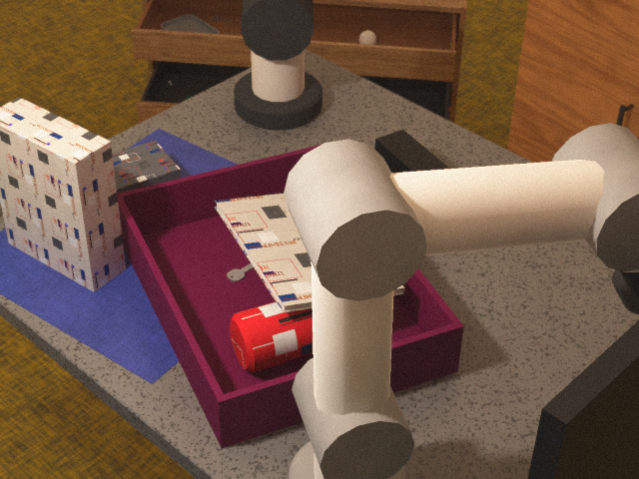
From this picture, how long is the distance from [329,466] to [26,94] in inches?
99.55

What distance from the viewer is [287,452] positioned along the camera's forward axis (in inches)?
49.86

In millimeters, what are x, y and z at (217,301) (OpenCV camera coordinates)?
(-130, 79, 1450)

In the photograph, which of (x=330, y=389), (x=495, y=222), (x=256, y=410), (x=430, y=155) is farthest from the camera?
(x=430, y=155)

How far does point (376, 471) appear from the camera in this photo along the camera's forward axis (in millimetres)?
1125

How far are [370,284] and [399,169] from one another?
0.65 metres

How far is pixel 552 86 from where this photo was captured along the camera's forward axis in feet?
7.70

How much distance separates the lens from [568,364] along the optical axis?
54.28 inches

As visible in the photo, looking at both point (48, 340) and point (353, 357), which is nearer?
point (353, 357)

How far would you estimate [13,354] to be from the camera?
2546 mm

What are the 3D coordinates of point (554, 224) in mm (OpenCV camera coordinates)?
(208, -14, 1010)

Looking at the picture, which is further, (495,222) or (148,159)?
(148,159)

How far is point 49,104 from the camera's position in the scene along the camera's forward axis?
10.964 ft

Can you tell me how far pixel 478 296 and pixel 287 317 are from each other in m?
0.28

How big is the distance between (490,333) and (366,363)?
0.41 metres

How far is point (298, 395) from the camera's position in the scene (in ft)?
3.79

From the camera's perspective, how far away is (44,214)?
4.722 feet
